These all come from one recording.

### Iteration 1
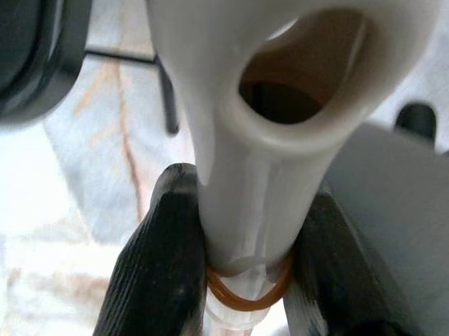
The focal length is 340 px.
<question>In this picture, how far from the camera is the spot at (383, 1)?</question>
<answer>6.0 centimetres.</answer>

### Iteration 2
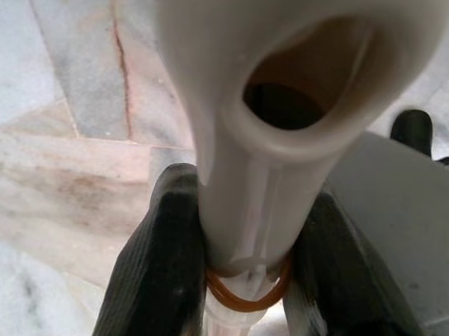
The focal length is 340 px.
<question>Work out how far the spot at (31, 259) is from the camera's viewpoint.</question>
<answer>71.0 centimetres.</answer>
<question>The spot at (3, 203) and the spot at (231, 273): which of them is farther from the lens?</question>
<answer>The spot at (3, 203).</answer>
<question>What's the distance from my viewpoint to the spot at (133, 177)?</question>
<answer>65.6 centimetres.</answer>
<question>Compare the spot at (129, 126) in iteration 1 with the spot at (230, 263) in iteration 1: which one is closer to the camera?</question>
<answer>The spot at (230, 263) in iteration 1.</answer>
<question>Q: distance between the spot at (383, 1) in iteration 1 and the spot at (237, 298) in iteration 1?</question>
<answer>6.7 centimetres.</answer>
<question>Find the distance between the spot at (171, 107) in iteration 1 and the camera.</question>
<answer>62.0 centimetres.</answer>
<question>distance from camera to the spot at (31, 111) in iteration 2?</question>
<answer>63.3 centimetres.</answer>
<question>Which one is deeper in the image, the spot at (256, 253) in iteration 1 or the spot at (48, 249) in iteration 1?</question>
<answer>The spot at (48, 249) in iteration 1.</answer>
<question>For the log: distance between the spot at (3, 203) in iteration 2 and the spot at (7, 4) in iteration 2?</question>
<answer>38.9 centimetres.</answer>
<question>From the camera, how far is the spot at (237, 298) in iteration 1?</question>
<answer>7.7 centimetres.</answer>
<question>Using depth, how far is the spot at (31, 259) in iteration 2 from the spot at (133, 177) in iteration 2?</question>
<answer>29.9 centimetres.</answer>
